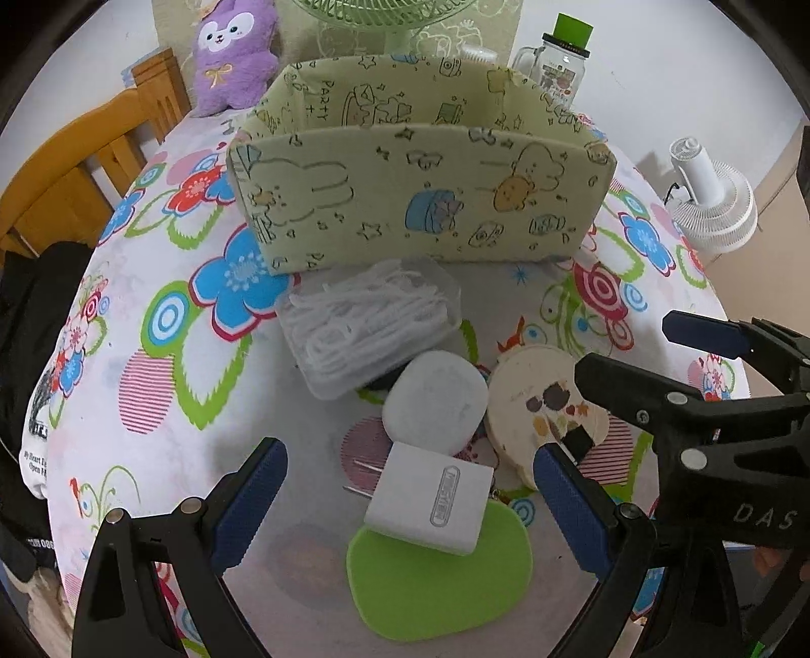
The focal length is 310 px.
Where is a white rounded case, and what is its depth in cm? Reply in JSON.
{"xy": [436, 405], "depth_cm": 14.2}
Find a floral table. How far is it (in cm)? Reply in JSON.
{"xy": [167, 395], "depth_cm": 14.7}
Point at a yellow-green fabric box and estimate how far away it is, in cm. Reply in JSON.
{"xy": [420, 203], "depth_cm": 14.2}
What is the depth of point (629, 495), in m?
0.147
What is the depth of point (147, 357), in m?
0.155
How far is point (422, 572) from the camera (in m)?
0.122
